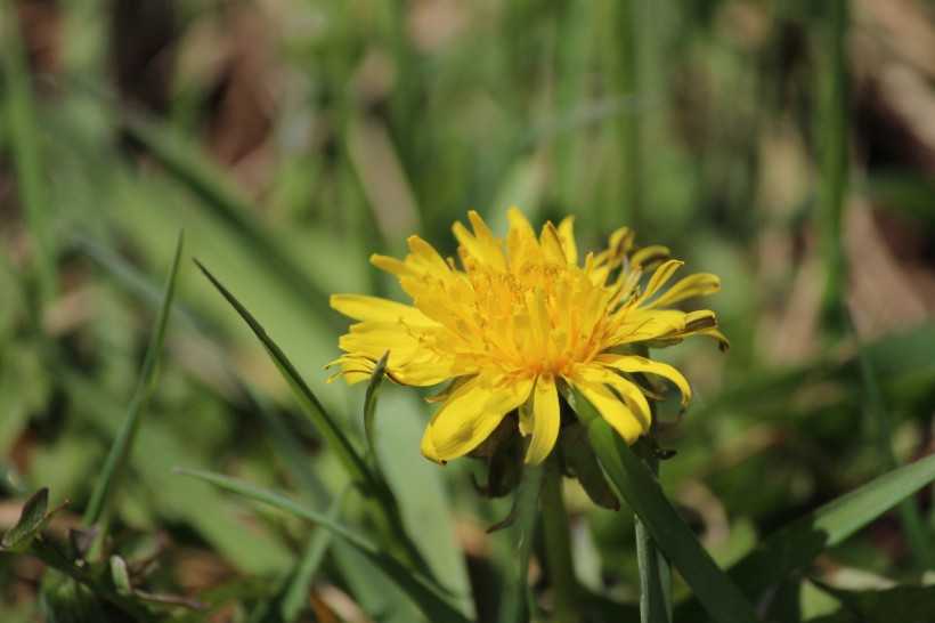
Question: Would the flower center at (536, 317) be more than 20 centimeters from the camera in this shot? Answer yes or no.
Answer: No.

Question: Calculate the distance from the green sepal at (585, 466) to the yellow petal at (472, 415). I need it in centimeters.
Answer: Roughly 1.4 centimeters in a straight line.

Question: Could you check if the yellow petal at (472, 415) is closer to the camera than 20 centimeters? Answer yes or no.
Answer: Yes.

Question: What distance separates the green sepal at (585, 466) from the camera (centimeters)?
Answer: Close to 15.2 centimeters.

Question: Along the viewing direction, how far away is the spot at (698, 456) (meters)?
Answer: Depth: 0.212 meters.

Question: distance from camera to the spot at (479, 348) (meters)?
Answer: Depth: 0.152 meters.

